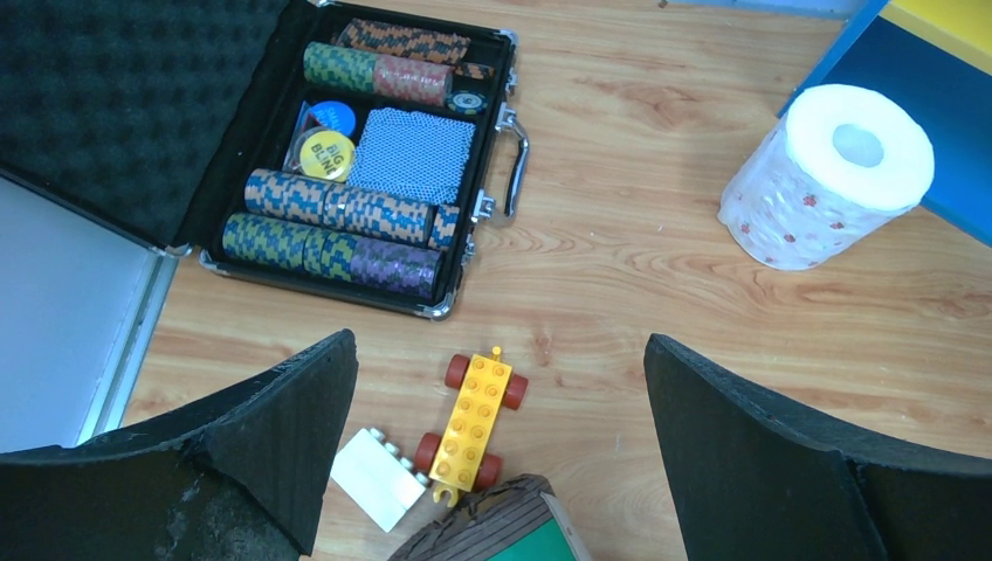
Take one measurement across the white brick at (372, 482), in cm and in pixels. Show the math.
Actual span ≈ 4.2 cm
Endpoints: (354, 500), (399, 456)
Span in the image = √((399 − 354)² + (500 − 456)²) = 63 px
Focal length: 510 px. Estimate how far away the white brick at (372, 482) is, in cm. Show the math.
Distance from the camera = focal length × actual span / span in the image = 510 × 4.2 / 63 = 34.0 cm
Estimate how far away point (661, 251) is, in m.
0.46
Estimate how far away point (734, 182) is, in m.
0.45
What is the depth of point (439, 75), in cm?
46.4
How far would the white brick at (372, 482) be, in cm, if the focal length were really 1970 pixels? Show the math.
Distance from the camera = focal length × actual span / span in the image = 1970 × 4.2 / 63 = 131.3 cm
